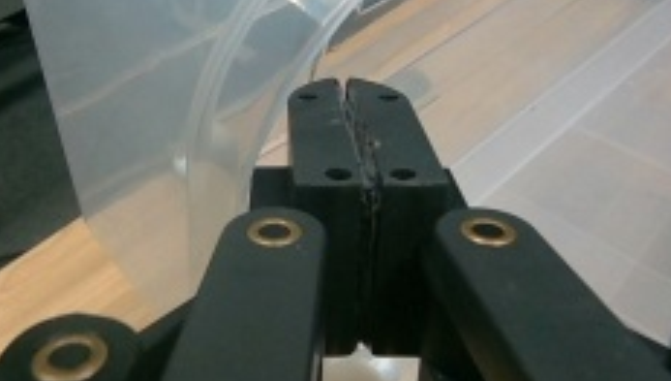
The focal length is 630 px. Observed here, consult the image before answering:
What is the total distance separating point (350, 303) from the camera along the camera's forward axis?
0.091 m

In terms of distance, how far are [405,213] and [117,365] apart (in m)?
0.043

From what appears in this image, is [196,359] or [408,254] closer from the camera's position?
[196,359]

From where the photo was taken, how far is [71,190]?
1.402m

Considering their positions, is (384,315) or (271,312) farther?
(384,315)

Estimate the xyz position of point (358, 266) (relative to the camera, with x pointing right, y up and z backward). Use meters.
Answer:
(0.003, -0.011, -0.091)

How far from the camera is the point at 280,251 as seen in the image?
0.244 feet

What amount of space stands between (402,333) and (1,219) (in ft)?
4.799

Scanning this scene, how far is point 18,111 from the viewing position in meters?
1.619

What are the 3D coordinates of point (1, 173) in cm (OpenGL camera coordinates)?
(-79.7, 4.1, -145.4)

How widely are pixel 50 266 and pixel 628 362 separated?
1.323ft

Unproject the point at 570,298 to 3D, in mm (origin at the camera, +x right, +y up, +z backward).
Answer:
(24, -11, -67)

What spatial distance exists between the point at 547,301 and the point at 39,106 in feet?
5.829

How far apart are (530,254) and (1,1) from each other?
1702 mm

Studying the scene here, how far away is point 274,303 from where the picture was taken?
66 millimetres

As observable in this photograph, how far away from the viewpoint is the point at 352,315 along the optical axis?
9.2 cm

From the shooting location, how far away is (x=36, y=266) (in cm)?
40.2

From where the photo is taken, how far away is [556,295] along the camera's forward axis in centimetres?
6.8

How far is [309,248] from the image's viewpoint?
7.5 centimetres
